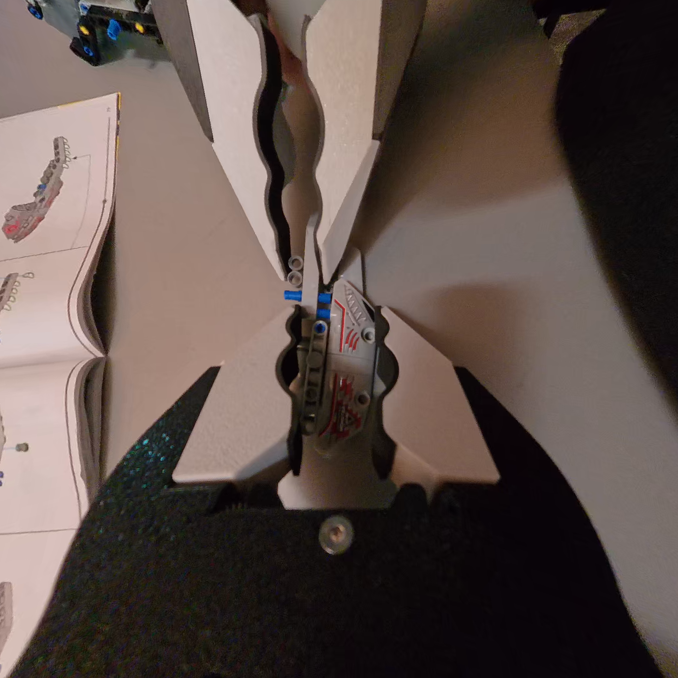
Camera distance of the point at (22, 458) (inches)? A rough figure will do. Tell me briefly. The camera is separated from the point at (22, 458) by 6 in.
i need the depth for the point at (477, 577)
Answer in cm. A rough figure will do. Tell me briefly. The z-distance from the camera to the point at (477, 577) is 5 cm.
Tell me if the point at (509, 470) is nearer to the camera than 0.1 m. Yes
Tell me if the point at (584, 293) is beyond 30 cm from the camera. No
